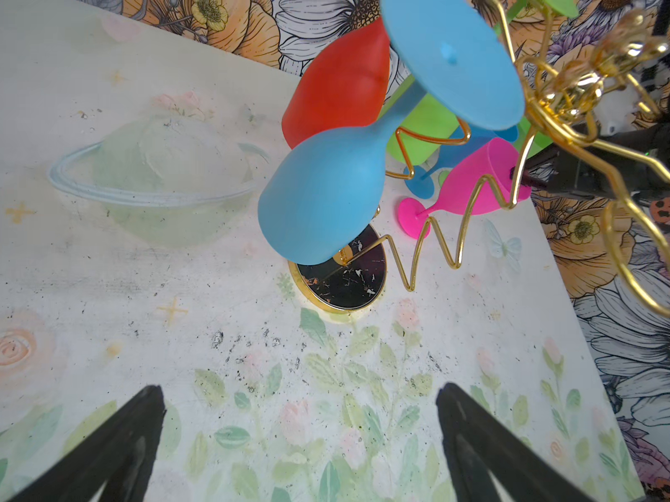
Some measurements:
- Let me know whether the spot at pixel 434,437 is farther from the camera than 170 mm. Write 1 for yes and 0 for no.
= 1
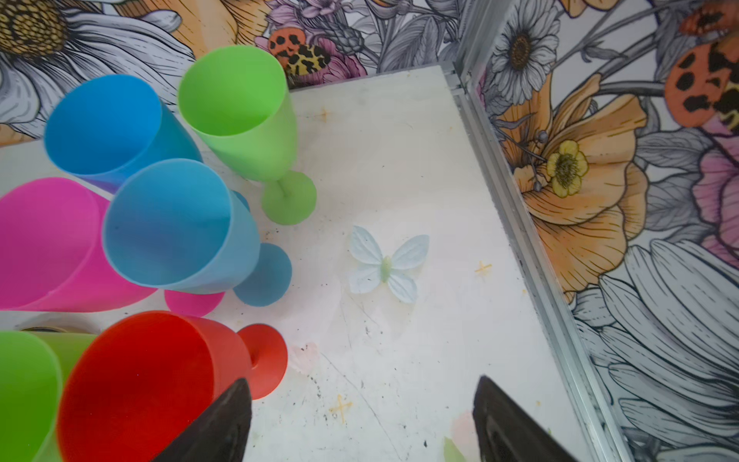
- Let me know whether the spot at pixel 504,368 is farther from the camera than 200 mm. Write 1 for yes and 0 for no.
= 1
